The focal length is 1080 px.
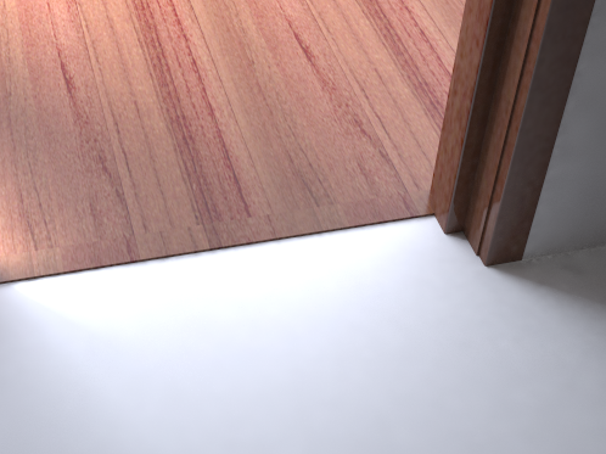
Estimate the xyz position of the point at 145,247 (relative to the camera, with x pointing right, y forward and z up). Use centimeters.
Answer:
(-23, 158, -3)

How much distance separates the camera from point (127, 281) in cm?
154

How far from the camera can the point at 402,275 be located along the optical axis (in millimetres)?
1576

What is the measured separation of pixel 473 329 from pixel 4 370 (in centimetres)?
64

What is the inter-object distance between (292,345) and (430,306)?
0.69ft

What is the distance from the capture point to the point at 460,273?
1586 millimetres

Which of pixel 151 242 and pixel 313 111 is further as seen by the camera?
pixel 313 111

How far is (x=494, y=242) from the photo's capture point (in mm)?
1568

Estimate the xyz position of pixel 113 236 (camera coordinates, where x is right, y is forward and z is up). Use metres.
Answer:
(-0.28, 1.59, -0.01)

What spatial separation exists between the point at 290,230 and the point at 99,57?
55 centimetres

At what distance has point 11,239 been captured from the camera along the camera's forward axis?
5.17 feet

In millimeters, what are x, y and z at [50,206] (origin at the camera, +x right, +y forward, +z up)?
(-388, 1633, 32)

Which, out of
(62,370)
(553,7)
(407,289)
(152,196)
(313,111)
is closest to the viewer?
(553,7)

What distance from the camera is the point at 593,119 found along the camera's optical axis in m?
1.45

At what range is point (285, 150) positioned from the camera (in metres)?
1.76

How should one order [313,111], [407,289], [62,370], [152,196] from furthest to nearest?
[313,111], [152,196], [407,289], [62,370]

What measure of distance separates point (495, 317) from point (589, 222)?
208 mm

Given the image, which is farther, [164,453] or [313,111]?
[313,111]

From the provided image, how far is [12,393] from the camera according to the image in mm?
1378

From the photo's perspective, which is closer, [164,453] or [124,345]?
[164,453]

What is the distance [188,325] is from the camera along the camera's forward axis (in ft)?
4.86

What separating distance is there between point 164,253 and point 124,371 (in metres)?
0.22

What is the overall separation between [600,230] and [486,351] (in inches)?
11.1
